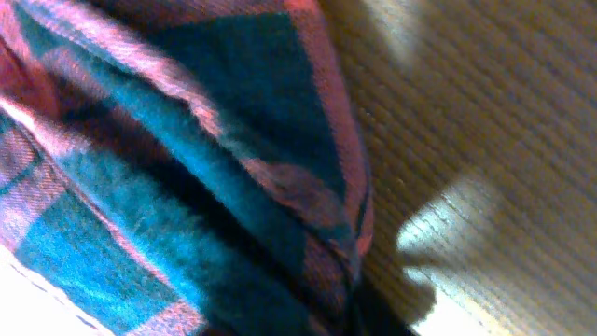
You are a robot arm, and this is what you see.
How far apart are the spot at <576, 217> and the spot at <503, 120> in real space, point to point in cm? Tell me briefly.
Around 2.7 centimetres.
Which is the far one, the spot at <1, 130> or the spot at <503, 120>? Tell me briefly.
Looks like the spot at <1, 130>.
the depth at the spot at <531, 73> in cm? Tell me briefly.
About 6.1 centimetres.
Between the spot at <304, 122> and the spot at <1, 130>, what's the distance in cm? Tell me briefly.
Best guess: 10.7 centimetres.
Check: the spot at <578, 222> nearer than 3 centimetres to camera? Answer yes or no.
no
